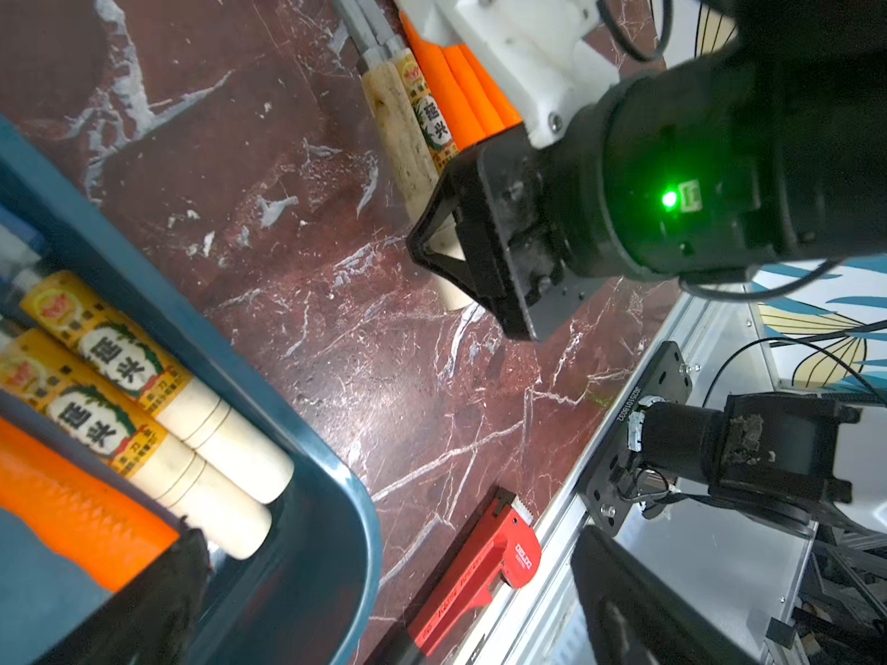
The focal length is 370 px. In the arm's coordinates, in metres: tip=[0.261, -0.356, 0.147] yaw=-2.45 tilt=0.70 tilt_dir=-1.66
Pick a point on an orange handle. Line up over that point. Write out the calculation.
Orange handle: at (16, 461)
Where the gripper would land: (317, 473)
Gap right in the picture ≈ -0.098 m
Gap up in the picture ≈ 0.005 m
Picture right, in the arm's axes = (cos(yaw), sin(yaw)) = (cos(-2.45), sin(-2.45)) = (-0.770, -0.638)
Picture up, in the arm's axes = (-sin(yaw), cos(yaw)) = (0.638, -0.770)
Move = gap right × picture right + gap up × picture up = -0.098 × (-0.770, -0.638) + 0.005 × (0.638, -0.770) = (0.079, 0.059) m
New position = tip + move = (0.261, -0.356) + (0.079, 0.059) = (0.340, -0.297) m
Distance to move = √(0.079² + 0.059²) = 0.099 m
Lined up already (within 0.02 m)? 0.099 ≥ 0.02, so no
